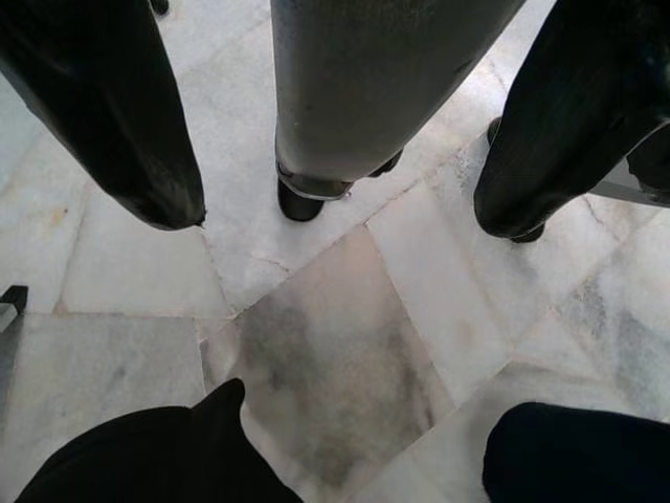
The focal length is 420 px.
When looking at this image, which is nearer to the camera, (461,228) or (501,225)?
(501,225)

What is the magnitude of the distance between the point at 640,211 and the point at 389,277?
0.427 metres

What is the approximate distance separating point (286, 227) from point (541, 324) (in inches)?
16.50

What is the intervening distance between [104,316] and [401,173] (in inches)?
18.88

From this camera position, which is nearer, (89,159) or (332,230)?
(89,159)

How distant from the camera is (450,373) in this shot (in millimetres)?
631

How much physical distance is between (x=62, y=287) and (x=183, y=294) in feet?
0.554

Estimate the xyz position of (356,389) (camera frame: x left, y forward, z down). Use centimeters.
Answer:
(-3.5, 61.8, 19.3)

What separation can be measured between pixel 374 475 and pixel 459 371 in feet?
0.651

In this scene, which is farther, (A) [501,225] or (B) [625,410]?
(B) [625,410]

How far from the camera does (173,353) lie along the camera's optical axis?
1.961 ft

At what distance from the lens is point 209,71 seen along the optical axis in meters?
0.622

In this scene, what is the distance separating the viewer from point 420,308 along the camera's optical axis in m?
0.630

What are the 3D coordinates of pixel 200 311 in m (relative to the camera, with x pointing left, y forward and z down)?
(0.190, 0.603, 0.077)

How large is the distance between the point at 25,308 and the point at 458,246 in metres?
0.629

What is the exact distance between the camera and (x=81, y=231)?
0.595m

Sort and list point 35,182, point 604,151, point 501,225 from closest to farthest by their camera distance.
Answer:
point 604,151 → point 501,225 → point 35,182

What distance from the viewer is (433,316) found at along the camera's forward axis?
0.631 m

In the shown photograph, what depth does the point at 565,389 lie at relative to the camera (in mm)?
644

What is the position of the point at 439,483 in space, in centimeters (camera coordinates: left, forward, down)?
(-16.0, 62.4, 33.8)

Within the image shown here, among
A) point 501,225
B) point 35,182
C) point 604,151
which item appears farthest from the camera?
point 35,182

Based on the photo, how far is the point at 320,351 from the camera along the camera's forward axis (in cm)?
61.6

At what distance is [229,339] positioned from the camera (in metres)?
0.605
